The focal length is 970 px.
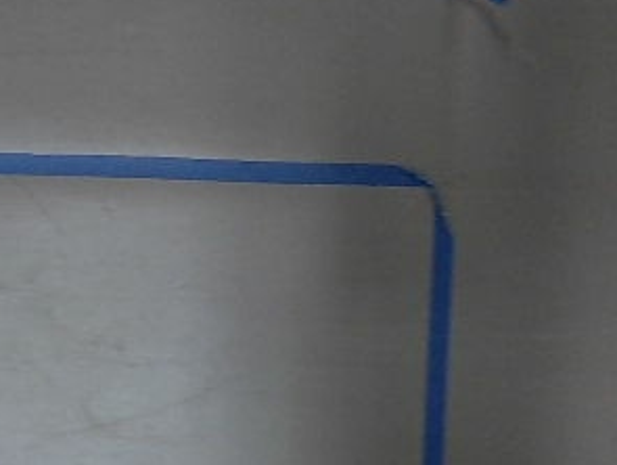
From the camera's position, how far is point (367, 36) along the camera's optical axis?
1.483 ft

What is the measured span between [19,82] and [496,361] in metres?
0.259

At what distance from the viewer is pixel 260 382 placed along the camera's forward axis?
46.1cm

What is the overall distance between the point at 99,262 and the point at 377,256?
0.131 metres

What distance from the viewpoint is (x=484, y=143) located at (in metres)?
0.458

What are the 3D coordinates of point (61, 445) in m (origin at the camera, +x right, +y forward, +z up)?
(-0.120, 0.460, -0.103)

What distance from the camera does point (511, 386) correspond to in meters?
0.467

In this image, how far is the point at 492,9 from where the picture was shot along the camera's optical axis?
1.488 ft

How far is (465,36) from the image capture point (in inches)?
17.87

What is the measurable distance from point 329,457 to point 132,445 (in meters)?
0.096

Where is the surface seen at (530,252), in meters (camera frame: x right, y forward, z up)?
(0.103, 0.462, -0.010)

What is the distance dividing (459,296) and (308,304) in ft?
0.233

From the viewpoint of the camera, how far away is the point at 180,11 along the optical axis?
44.7cm

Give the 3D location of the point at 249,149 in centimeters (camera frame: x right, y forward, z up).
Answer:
(-2.7, 45.3, 3.8)

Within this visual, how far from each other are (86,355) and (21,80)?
132 millimetres

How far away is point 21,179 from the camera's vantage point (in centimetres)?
45.0

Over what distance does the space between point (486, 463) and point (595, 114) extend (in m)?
0.171

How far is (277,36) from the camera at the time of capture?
0.450m
